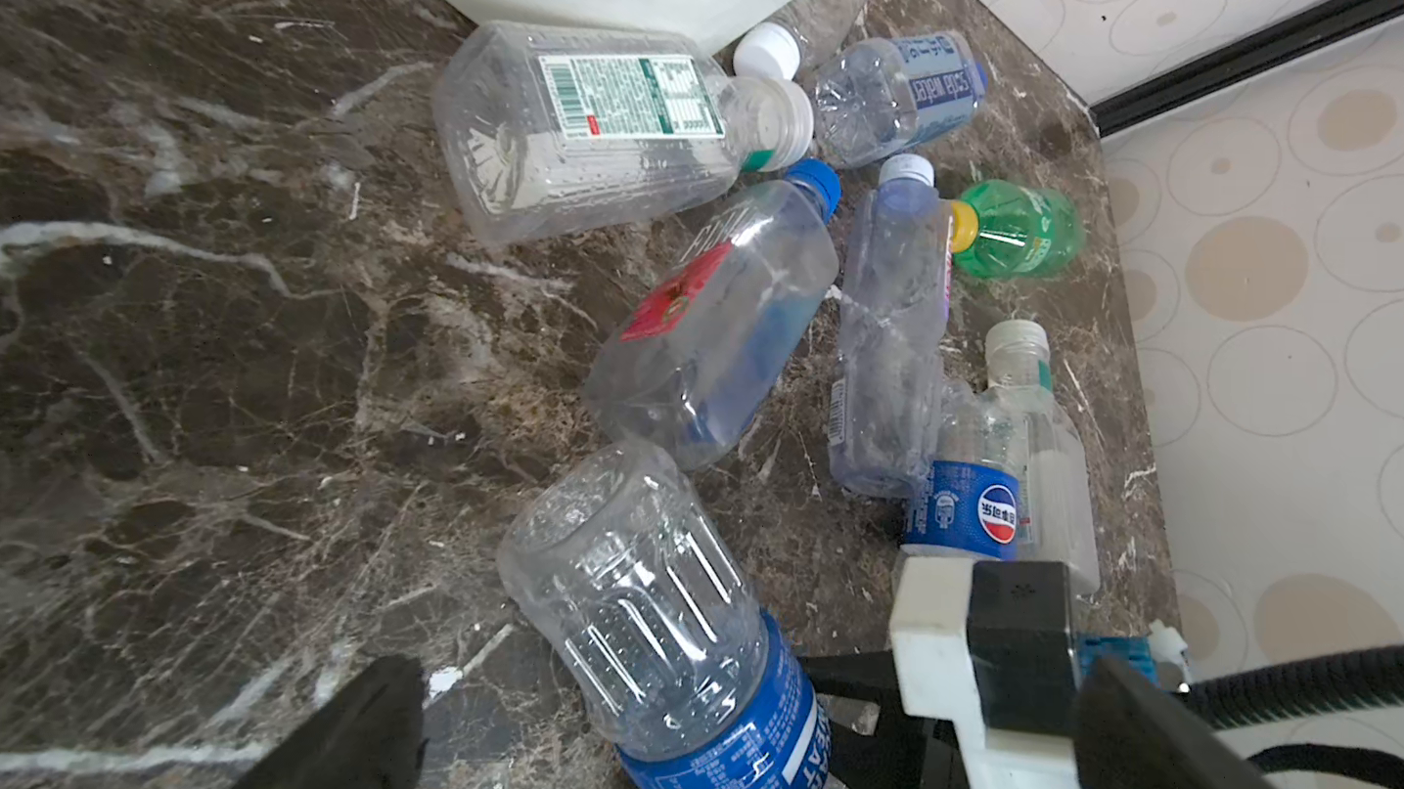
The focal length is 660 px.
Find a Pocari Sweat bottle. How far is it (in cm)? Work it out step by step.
Position in the image: (619, 573)
Edges: (599, 730), (772, 618)
Apparent size = √((772 − 599)² + (730 − 618)²) = 206 px
Real size ≈ 6.2 cm
Depth = focal length × real size ÷ apparent size = 660 × 6.2 ÷ 206 = 19.9 cm
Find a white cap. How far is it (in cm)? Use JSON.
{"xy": [769, 47], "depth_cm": 33.2}
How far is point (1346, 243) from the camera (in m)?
0.628
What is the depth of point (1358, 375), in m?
0.605
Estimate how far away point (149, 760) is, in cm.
15.9
